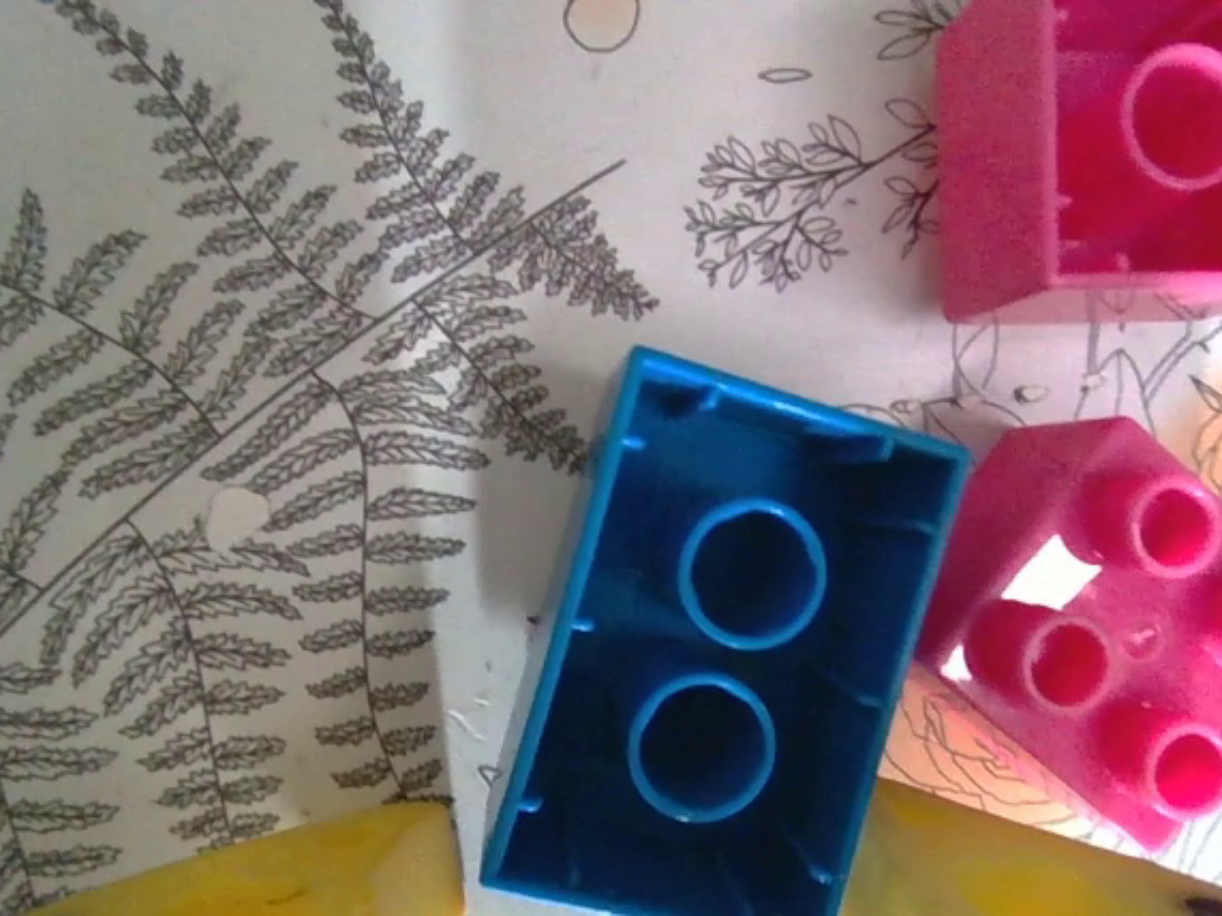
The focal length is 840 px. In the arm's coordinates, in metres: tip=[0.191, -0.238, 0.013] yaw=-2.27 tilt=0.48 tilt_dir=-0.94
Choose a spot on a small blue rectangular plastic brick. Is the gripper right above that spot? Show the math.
Small blue rectangular plastic brick: at (722, 728)
Going straight down, the gripper lands at: (626, 819)
Gap right in the image ≈ 0.007 m
Gap up in the image ≈ 0.013 m
Image right, in the arm's axes = (cos(yaw), sin(yaw)) = (cos(-2.27), sin(-2.27)) = (-0.644, -0.765)
Image up, in the arm's axes = (-sin(yaw), cos(yaw)) = (0.765, -0.644)
Move = gap right × image right + gap up × image up = 0.007 × (-0.644, -0.765) + 0.013 × (0.765, -0.644) = (0.005, -0.014) m
Target = tip + move = (0.191, -0.238) + (0.005, -0.014) = (0.196, -0.252) m
Length of the move = √(0.005² + (-0.014)²) = 0.015 m
Lined up (within 0.02 m)? 0.015 < 0.02, so yes
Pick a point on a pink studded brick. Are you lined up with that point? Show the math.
Pink studded brick: at (1118, 653)
Going straight down, the gripper lands at: (626, 819)
Gap right in the image ≈ 0.046 m
Gap up in the image ≈ 0.019 m
Image right, in the arm's axes = (cos(yaw), sin(yaw)) = (cos(-2.27), sin(-2.27)) = (-0.644, -0.765)
Image up, in the arm's axes = (-sin(yaw), cos(yaw)) = (0.765, -0.644)
Move = gap right × image right + gap up × image up = 0.046 × (-0.644, -0.765) + 0.019 × (0.765, -0.644) = (-0.015, -0.047) m
Target = tip + move = (0.191, -0.238) + (-0.015, -0.047) = (0.176, -0.285) m
Length of the move = √((-0.015)² + (-0.047)²) = 0.049 m
Lined up (within 0.02 m)? 0.049 ≥ 0.02, so no
